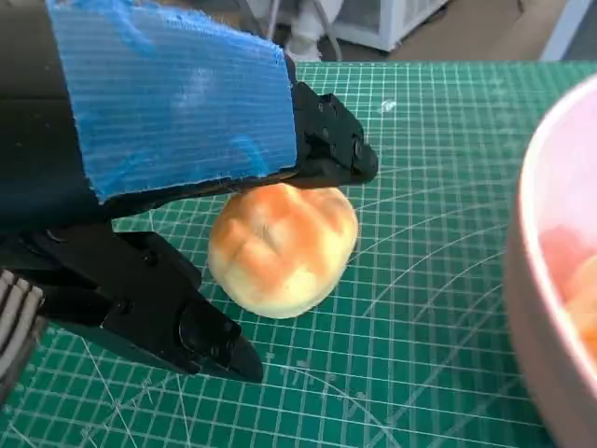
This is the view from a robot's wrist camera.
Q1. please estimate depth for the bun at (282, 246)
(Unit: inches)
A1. Close to 6.3 in.

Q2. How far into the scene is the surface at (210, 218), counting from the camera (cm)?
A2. 23.3 cm from the camera.

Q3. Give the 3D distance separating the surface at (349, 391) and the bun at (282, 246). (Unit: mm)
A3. roughly 72 mm

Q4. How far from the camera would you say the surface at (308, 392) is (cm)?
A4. About 16.6 cm from the camera.

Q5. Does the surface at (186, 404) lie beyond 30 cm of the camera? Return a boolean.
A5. false

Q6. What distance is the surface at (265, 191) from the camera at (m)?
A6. The surface at (265, 191) sits about 0.168 m away.

